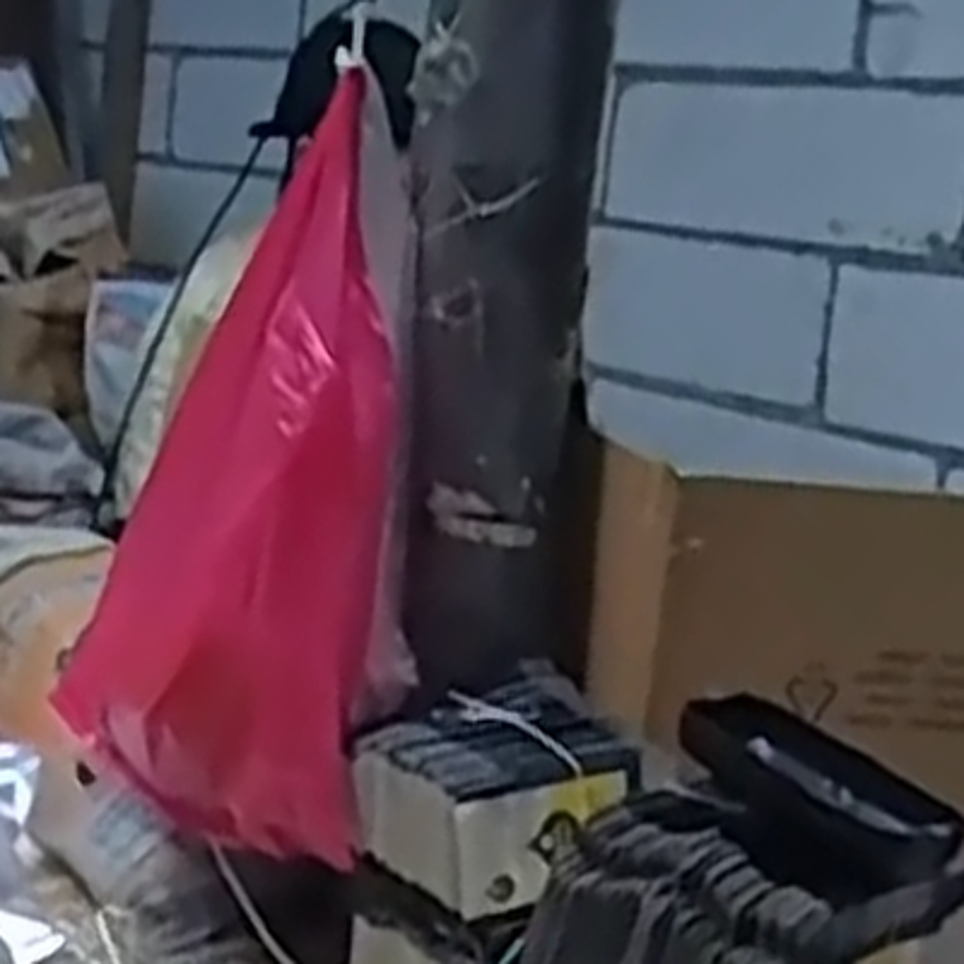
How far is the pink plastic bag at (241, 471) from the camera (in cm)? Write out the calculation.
Endpoints: (369, 71), (190, 831)
True span ≈ 36.0 cm
Apparent span = √((369 − 190)² + (831 − 71)²) = 781 px
Focal length ≈ 1790 px
Depth = focal length × true span / apparent span = 1790 × 36.0 / 781 = 82.5 cm
